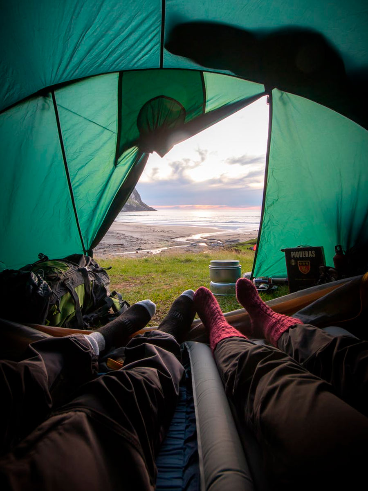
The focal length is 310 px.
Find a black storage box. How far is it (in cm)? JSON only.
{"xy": [303, 266], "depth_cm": 151.1}
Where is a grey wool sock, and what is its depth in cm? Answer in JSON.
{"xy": [123, 326], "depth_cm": 103.6}
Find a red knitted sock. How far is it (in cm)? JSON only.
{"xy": [262, 314], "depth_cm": 102.2}
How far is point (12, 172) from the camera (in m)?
1.266
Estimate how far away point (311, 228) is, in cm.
155.9
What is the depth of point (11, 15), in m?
0.854
